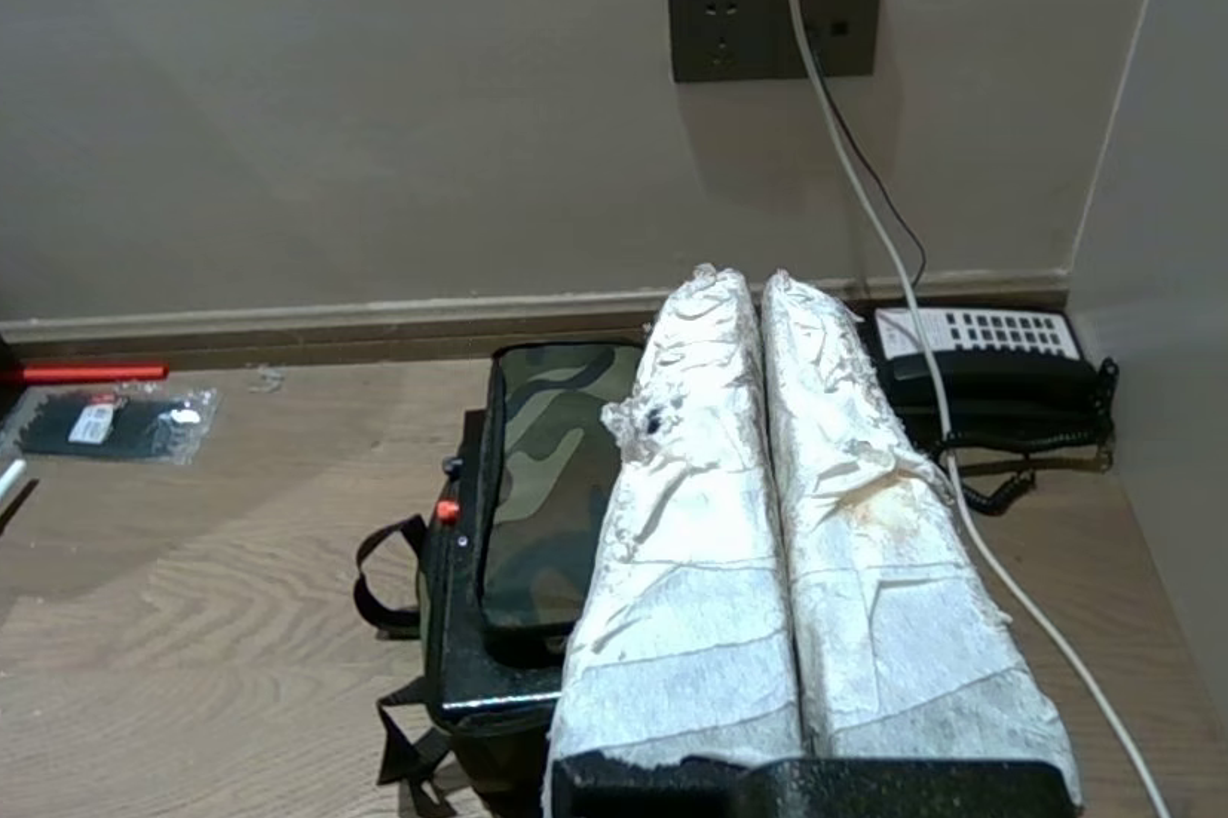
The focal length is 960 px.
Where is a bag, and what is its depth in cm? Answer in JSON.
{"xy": [507, 538], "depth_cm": 68.4}
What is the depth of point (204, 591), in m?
0.883
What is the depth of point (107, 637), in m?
0.854
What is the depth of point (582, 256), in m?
0.995
